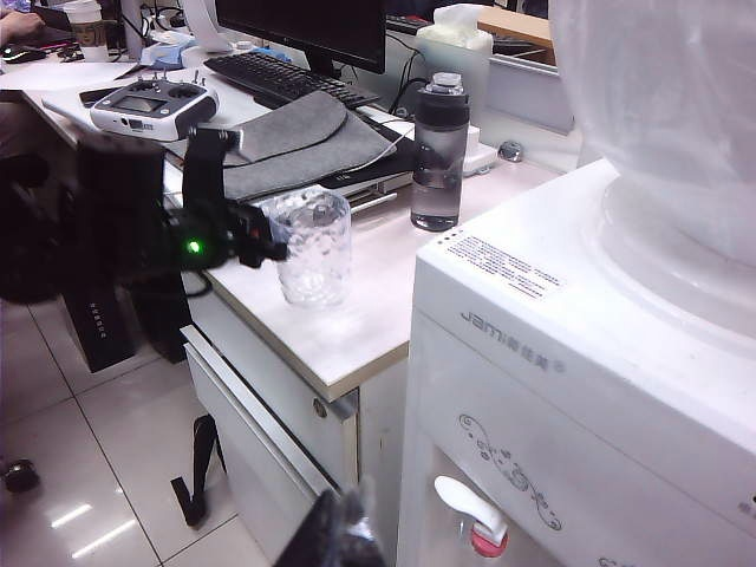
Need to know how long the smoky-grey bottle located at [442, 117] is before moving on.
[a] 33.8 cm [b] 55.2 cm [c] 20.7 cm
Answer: c
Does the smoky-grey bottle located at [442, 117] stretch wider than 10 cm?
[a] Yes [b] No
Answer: b
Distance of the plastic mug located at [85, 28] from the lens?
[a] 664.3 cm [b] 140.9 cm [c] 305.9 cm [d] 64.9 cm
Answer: b
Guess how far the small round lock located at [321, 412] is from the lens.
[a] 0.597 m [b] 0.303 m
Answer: a
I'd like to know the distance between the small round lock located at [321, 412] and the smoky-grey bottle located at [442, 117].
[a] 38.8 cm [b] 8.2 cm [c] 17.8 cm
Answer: a
